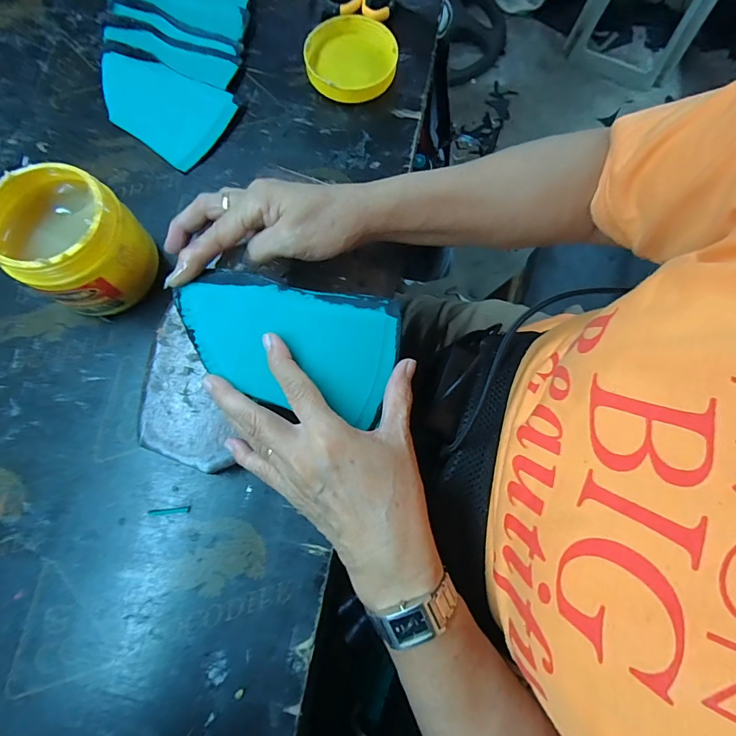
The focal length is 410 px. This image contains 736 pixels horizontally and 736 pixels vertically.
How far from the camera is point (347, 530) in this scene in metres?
0.240

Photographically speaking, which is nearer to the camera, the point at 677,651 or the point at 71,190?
the point at 677,651

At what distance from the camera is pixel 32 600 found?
30.3cm

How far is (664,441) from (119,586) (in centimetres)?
36.7

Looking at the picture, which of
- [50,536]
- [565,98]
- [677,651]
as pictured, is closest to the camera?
[677,651]

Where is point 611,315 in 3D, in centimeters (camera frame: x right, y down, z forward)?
(14.0, -3.0, 23.6)

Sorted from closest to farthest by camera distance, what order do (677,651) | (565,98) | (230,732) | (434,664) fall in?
(677,651)
(434,664)
(230,732)
(565,98)

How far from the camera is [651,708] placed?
0.153 metres

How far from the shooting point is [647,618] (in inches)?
6.35

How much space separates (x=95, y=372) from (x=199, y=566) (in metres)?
0.186

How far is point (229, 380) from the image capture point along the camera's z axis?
0.911 feet

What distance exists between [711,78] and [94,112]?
1.820m

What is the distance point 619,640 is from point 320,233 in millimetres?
269

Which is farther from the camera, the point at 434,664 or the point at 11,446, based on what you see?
the point at 11,446

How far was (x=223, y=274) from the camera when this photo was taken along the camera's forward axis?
0.296m

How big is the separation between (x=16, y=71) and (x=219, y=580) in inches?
22.12

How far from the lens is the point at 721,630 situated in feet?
0.471

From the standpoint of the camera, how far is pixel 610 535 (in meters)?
0.189

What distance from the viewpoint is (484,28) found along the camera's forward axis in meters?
1.356

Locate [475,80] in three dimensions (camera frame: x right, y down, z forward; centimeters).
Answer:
(34.6, -92.7, 132.2)

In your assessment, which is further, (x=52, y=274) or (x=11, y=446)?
(x=11, y=446)

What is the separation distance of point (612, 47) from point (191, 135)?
5.258 feet

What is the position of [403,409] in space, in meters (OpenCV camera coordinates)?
(0.024, 0.028, 0.271)
